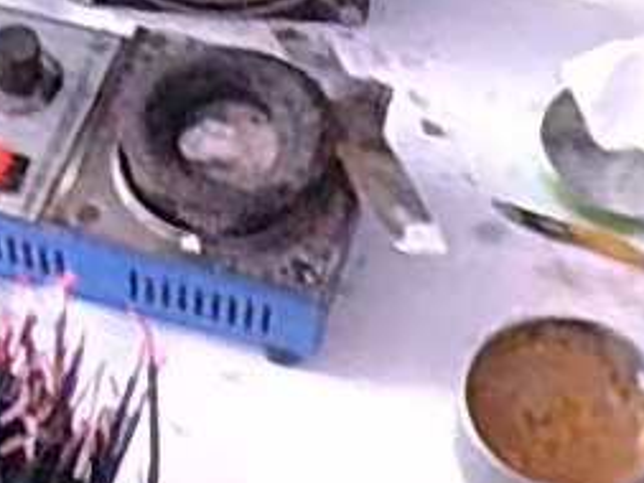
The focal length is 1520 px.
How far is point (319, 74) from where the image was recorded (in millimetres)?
524

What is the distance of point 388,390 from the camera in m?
0.51

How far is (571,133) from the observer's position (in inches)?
22.06

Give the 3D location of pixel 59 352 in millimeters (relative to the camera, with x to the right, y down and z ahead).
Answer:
(-78, 33, 448)

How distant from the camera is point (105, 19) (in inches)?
23.35

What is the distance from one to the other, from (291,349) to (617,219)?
0.14 metres

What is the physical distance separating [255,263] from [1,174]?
91 mm

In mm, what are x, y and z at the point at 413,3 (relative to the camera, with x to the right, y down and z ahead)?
(36, -94, 608)

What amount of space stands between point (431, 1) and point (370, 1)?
0.03 metres

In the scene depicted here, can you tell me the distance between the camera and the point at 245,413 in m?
0.50

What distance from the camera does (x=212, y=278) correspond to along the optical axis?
47.9 cm

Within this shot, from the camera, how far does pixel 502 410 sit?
0.48 meters

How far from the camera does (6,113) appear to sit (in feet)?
1.67

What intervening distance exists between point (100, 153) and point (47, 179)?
0.77 inches

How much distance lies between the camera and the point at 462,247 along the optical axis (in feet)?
1.78

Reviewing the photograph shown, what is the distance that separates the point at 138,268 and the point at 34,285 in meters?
0.03

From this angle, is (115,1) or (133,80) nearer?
(133,80)

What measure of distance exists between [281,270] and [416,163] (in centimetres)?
9.5

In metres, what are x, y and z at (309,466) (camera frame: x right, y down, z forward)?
(-0.004, 0.073, 0.489)
